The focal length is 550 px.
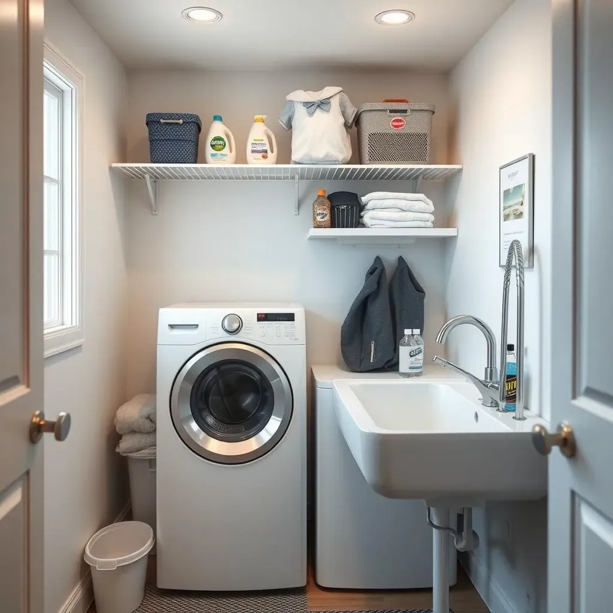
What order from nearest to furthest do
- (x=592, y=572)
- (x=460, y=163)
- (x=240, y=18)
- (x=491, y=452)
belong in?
1. (x=592, y=572)
2. (x=491, y=452)
3. (x=240, y=18)
4. (x=460, y=163)

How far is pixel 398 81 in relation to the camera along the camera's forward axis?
276 cm

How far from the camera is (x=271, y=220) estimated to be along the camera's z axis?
2.76m

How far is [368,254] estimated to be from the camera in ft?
9.11

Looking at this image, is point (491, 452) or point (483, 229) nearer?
point (491, 452)

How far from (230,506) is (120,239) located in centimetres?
133

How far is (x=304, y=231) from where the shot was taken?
9.11 ft

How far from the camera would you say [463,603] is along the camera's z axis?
88.0 inches

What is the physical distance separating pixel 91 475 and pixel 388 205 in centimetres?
172

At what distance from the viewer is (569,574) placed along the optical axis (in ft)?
3.33

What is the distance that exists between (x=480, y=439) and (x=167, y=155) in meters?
1.77

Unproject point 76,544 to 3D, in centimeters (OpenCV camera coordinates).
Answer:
(-89, 92, 211)

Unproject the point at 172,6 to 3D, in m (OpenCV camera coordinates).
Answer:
(-0.51, -1.14, 2.07)

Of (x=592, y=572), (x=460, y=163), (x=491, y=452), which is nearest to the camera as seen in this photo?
(x=592, y=572)

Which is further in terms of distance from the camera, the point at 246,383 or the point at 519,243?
the point at 246,383

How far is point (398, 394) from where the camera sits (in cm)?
231

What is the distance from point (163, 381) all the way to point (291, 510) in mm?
768

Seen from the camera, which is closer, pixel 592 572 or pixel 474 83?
pixel 592 572

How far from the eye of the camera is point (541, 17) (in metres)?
1.78

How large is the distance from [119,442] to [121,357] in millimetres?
413

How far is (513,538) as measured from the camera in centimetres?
198

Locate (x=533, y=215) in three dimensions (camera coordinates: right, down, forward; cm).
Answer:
(77, -31, 185)

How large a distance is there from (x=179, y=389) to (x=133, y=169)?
3.33 feet
